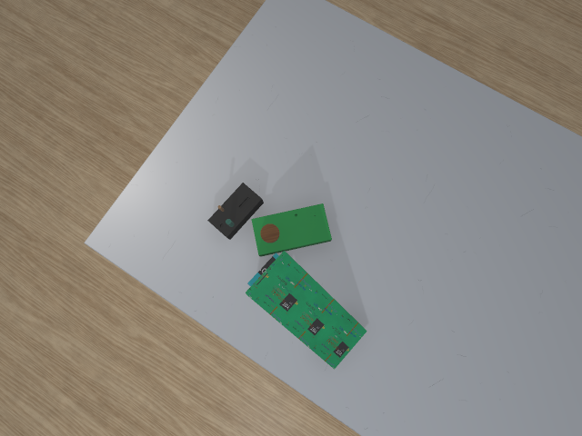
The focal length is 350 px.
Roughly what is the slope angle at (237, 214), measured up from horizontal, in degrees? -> about 1 deg
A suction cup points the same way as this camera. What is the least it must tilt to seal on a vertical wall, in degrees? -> about 79 deg
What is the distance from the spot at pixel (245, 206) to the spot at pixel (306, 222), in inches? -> about 5 inches
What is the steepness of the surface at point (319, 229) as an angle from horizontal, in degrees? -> about 0 deg
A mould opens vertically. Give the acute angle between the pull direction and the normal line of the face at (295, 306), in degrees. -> about 30 deg
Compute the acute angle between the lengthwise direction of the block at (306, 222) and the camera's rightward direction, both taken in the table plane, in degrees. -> about 12 deg
